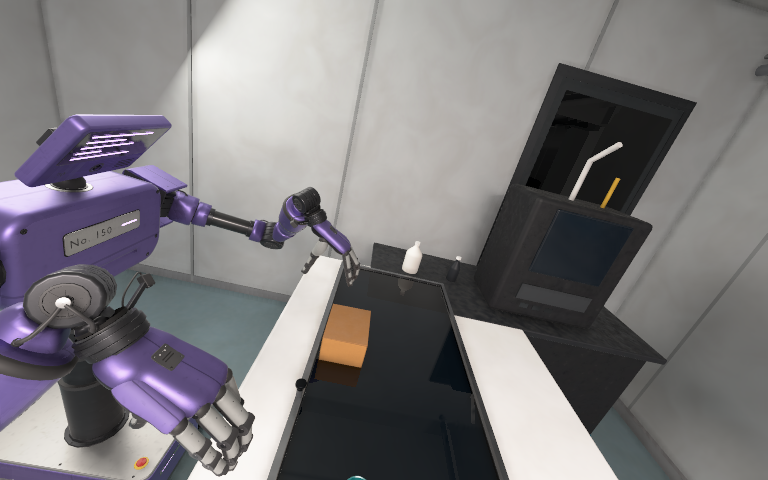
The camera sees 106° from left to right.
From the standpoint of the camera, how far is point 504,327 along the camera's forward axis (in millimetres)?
1641

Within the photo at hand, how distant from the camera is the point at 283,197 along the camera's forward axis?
7.824ft

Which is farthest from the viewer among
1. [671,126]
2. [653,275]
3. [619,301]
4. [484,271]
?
[619,301]

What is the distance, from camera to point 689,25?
74.77 inches

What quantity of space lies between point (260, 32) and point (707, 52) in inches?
119.27

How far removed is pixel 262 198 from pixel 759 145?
3.620m

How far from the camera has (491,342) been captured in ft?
4.871

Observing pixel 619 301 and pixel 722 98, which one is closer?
pixel 722 98

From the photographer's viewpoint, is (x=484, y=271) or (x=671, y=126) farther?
(x=671, y=126)

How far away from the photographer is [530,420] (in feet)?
3.606

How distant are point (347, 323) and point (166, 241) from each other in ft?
7.472

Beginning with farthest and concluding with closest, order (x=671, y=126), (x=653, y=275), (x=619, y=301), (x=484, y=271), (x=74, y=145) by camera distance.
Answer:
(x=619, y=301) > (x=653, y=275) > (x=671, y=126) > (x=484, y=271) > (x=74, y=145)

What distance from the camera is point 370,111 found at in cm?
212.8

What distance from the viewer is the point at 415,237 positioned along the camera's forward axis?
2498 millimetres

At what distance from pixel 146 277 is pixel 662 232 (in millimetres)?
3390

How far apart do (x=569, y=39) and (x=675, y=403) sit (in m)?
2.706

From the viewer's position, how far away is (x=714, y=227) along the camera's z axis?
2129 mm

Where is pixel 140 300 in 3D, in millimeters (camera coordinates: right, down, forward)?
(-1982, 492, 2350)

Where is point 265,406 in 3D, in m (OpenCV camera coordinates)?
(-0.372, 0.523, 0.907)

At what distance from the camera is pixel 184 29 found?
1957 mm

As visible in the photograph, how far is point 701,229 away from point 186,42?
4003 mm

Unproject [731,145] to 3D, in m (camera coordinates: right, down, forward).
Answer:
(2.577, -0.701, 2.141)
